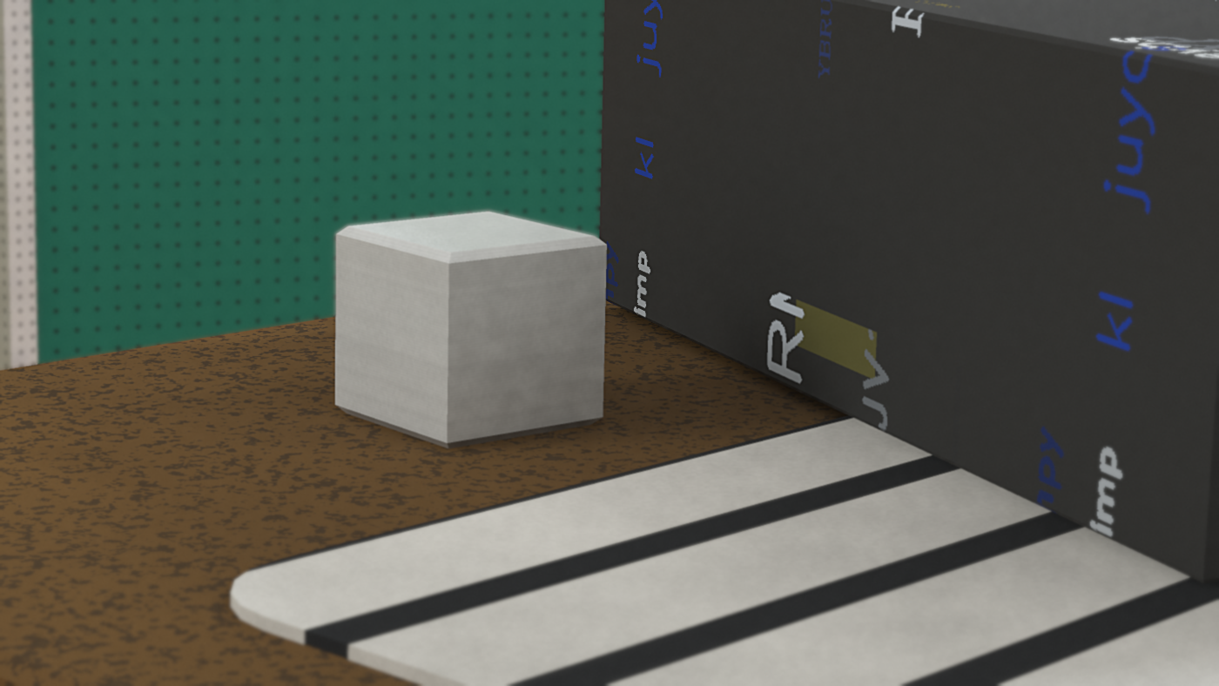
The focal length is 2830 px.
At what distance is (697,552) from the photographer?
13.69 inches

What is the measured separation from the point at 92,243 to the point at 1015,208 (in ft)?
9.763

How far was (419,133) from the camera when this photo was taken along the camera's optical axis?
3.390 m

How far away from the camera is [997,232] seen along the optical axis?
0.377 meters

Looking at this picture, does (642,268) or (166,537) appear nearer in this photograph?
(166,537)

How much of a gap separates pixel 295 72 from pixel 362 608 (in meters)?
3.037

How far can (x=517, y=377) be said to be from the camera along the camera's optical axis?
0.407 m

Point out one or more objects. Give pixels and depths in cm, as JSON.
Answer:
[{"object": "block", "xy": [469, 326], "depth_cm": 40.0}]

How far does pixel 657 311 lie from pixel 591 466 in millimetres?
90

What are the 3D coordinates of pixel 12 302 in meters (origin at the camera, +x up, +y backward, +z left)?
(0.046, -3.227, 0.681)

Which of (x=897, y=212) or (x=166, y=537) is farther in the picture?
(x=897, y=212)

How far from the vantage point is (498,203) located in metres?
3.444

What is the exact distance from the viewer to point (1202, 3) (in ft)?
1.368

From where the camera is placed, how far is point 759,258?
0.444 m

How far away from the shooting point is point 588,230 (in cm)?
349.4

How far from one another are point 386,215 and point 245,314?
206 millimetres

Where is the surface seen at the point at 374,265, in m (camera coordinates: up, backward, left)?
(0.011, -0.410, 0.034)
